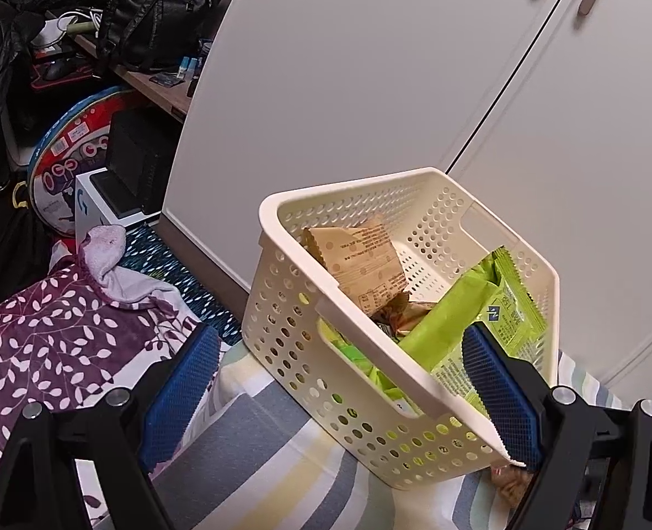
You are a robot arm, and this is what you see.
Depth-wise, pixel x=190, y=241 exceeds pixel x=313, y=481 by 21.6in.
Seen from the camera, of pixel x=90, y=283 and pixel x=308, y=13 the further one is pixel x=90, y=283.
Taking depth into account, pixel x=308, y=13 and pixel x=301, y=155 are 8.6in apart.
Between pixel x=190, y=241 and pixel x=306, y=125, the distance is 14.8in.
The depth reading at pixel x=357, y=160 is 17.9in.
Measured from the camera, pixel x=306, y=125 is 18.4in away.
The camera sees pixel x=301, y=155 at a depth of 19.4in.
